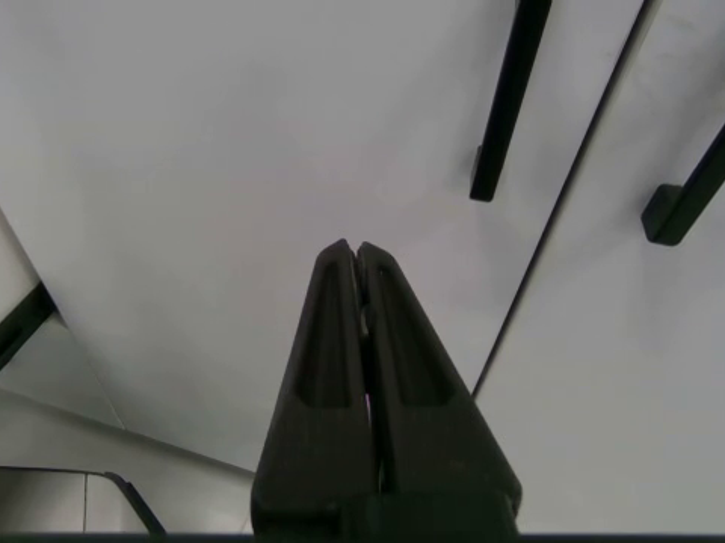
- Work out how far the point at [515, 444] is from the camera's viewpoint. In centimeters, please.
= 41.1
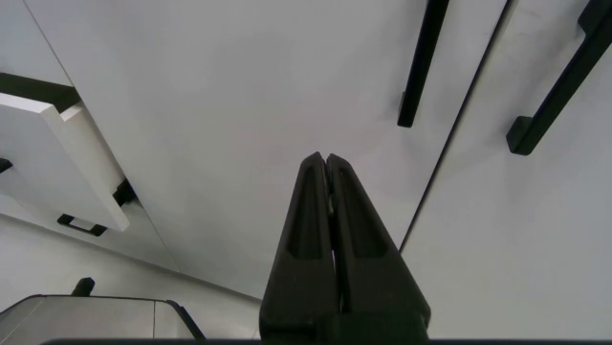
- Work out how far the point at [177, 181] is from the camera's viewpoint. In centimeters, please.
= 41.9
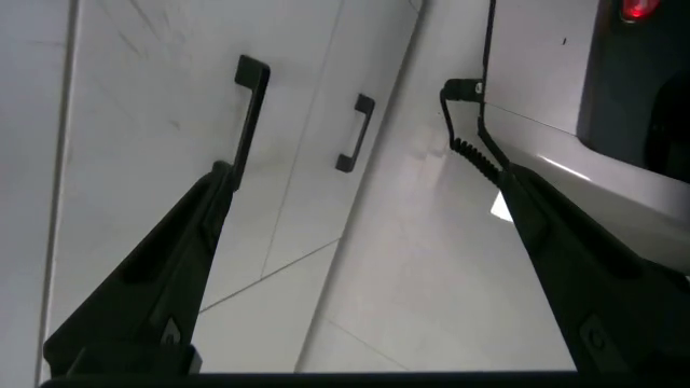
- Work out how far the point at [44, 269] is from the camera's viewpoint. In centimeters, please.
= 18.1
